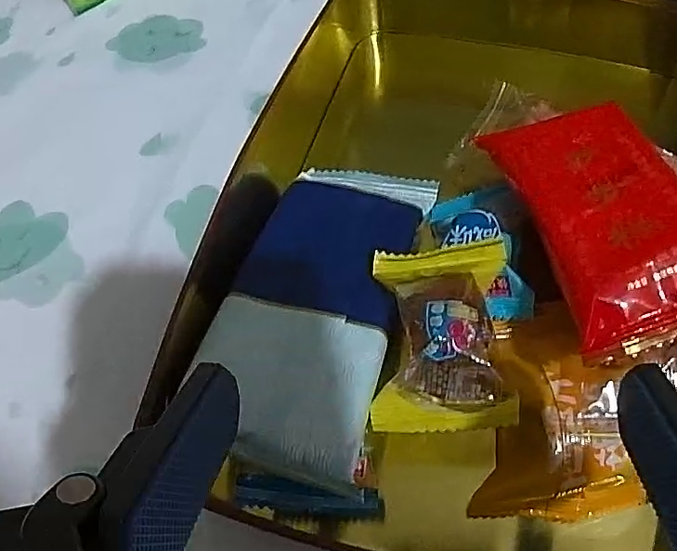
Q1. Can you measure the spot at x=441, y=323 to the spot at x=611, y=212? Report lengths in cm. A rough figure will do. Number only.
A1. 6

Q2. Can you measure the spot at x=396, y=89 to the spot at x=19, y=287? Report lengths in cm. A rough figure will do. Number only.
A2. 20

Q3. Can you measure the spot at x=396, y=201 to the spot at x=22, y=390? Report lengths in cm. A rough figure will do. Number only.
A3. 17

Q4. Please identify which of the spot at x=335, y=280 and the spot at x=22, y=390 is nearest the camera.
A4. spot at x=335, y=280

Q5. Tell me the distance from the camera to the spot at x=396, y=89. Report lengths in cm. A rough figure will do. Number only.
A5. 26

Q6. Tell me the distance from the camera to the spot at x=441, y=323. Report lengths in cm. A rough figure will do. Number only.
A6. 16

Q7. What depth does the camera see the spot at x=611, y=212 at? Report lengths in cm. A rough figure will do. Number only.
A7. 16

Q8. The spot at x=19, y=287 — depth? Report lengths in cm. A rough figure will do. Number only.
A8. 24

